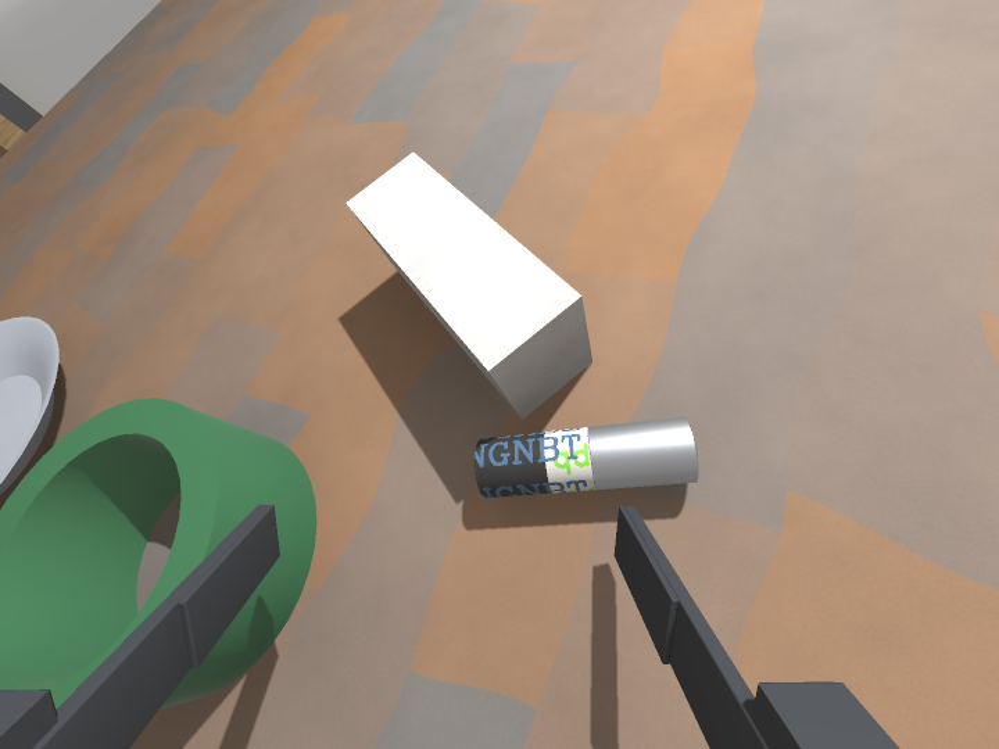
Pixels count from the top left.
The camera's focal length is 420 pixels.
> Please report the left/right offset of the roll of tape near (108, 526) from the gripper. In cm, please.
14.8cm to the left
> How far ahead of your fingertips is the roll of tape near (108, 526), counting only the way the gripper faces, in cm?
~5.1cm
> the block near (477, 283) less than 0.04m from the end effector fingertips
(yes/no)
no
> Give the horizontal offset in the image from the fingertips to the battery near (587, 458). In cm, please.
4.3cm to the right
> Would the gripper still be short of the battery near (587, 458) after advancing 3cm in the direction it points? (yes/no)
no
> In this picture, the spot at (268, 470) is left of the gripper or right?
left
